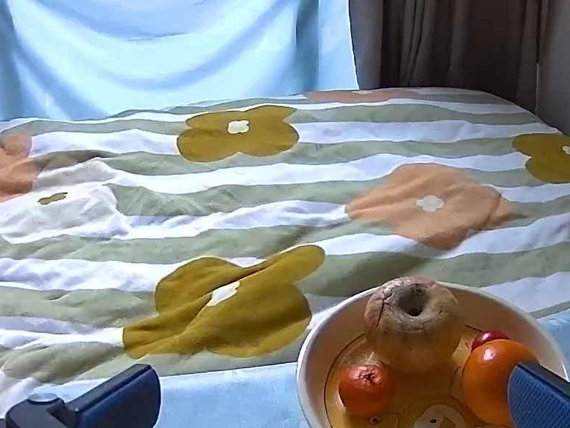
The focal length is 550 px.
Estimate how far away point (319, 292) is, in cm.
74.0
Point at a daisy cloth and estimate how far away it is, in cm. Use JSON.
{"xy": [226, 418], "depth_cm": 37.5}
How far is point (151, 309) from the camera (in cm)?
74.9
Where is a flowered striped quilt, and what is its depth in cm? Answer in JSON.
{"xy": [168, 207], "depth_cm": 94.2}
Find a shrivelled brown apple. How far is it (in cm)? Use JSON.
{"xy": [414, 323], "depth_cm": 36.9}
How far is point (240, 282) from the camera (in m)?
0.745
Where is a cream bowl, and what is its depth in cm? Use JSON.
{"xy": [314, 360], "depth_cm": 39.0}
